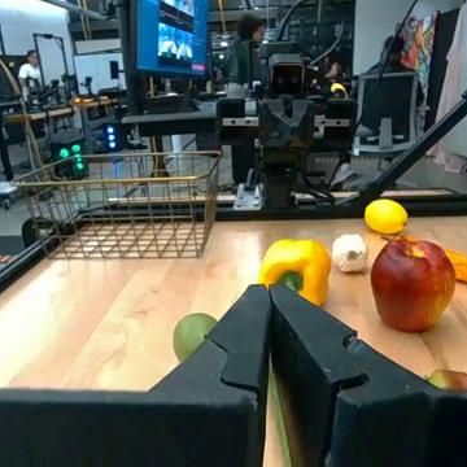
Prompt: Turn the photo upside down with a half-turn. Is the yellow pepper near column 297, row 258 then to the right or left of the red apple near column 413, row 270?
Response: right

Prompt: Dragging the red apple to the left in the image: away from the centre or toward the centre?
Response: toward the centre

